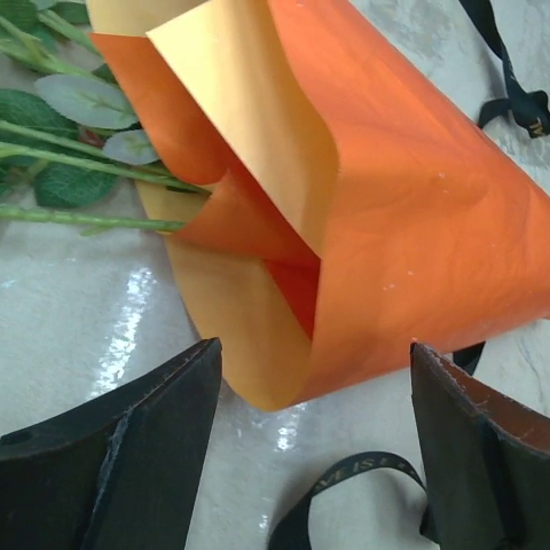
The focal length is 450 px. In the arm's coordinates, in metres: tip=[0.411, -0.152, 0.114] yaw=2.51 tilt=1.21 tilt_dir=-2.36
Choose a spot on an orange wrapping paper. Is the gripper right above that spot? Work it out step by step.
Orange wrapping paper: pixel (367, 226)
Where the gripper would land: (250, 381)
Offset right in the image ≈ 0.013 m
Offset up in the image ≈ 0.042 m
Image right, in the arm's axes = (cos(yaw), sin(yaw)) = (cos(2.51), sin(2.51)) = (-0.807, 0.590)
Image up, in the arm's axes = (-sin(yaw), cos(yaw)) = (-0.590, -0.807)
Move = offset right × image right + offset up × image up = 0.013 × (-0.807, 0.590) + 0.042 × (-0.590, -0.807) = (-0.035, -0.026) m
Target = tip + move = (0.411, -0.152) + (-0.035, -0.026) = (0.376, -0.178) m
Distance to move = √((-0.035)² + (-0.026)²) = 0.044 m
Lined up (within 0.02 m)? 0.044 ≥ 0.02, so no
